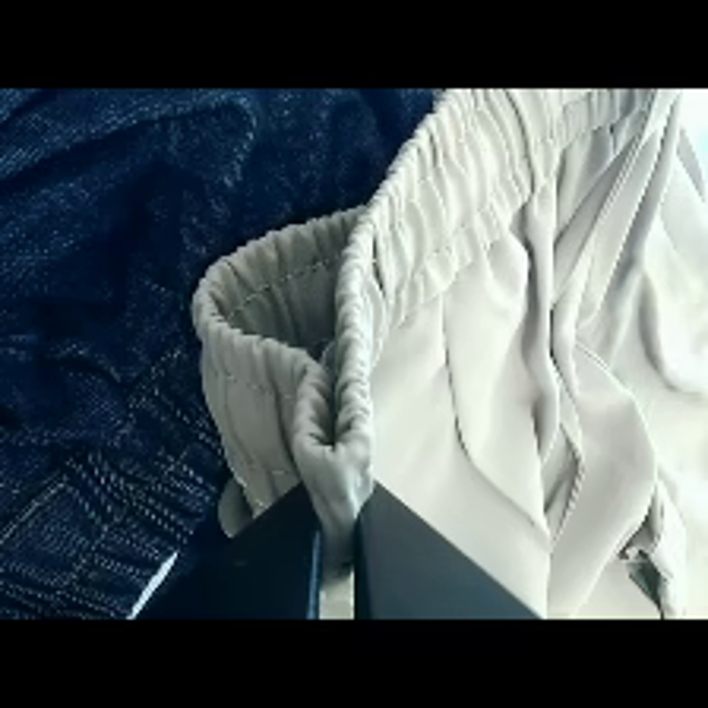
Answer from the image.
is the point at (146, 248) further away than 4 inches from cam
(yes/no) Answer: yes
What's the camera depth reading for the point at (213, 169)? Answer in a sentence. Answer: Seen from the camera, the point at (213, 169) lies at a depth of 7.5 inches.
what is distance between the point at (64, 109) and the point at (143, 175)
Answer in a sentence. Answer: The point at (64, 109) and the point at (143, 175) sit about 0.9 inches from each other.
